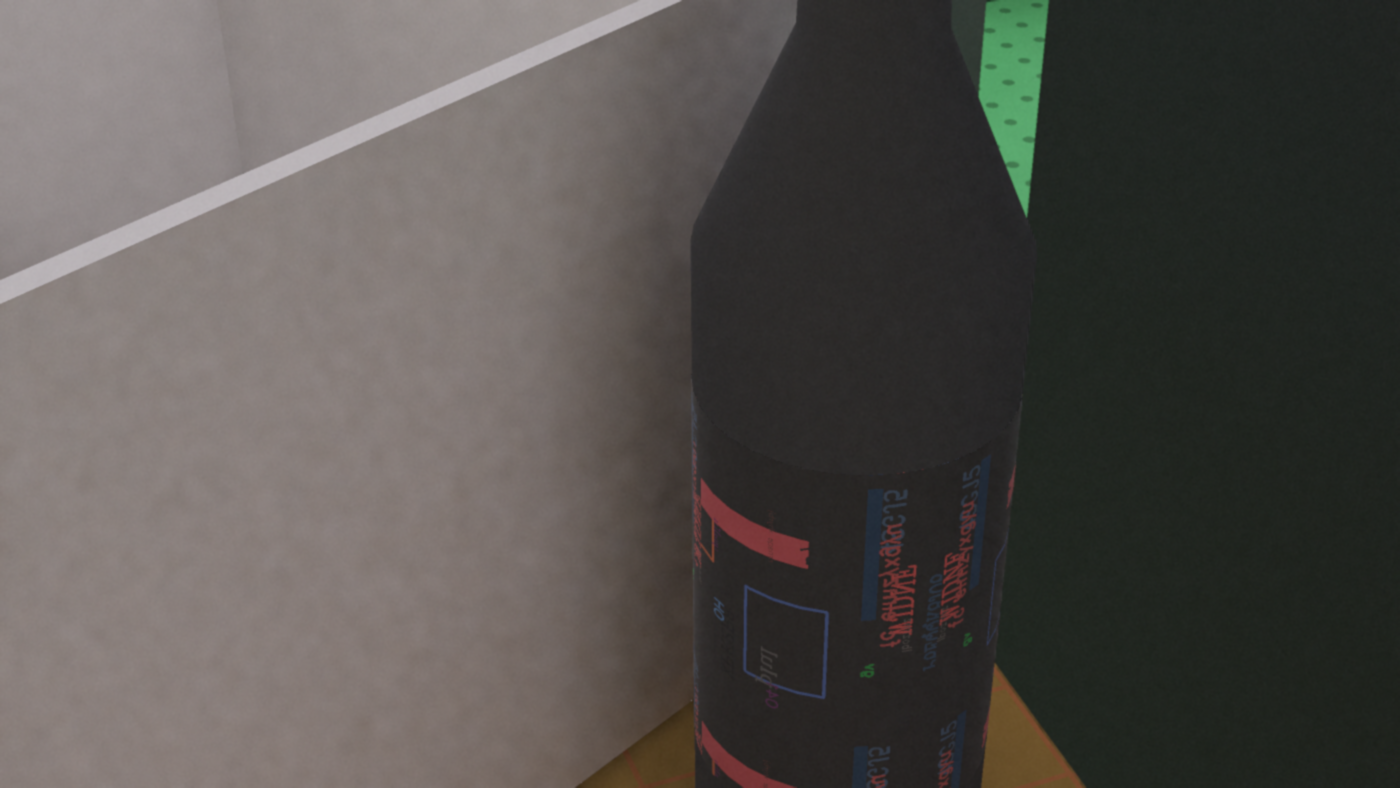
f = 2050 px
For the spot at (773, 226) versus the spot at (684, 398), the deeper object is the spot at (684, 398).
From the lens, the spot at (480, 492) is about 49 cm away.
Relative to the camera, the spot at (703, 530) sits at a depth of 48 cm.
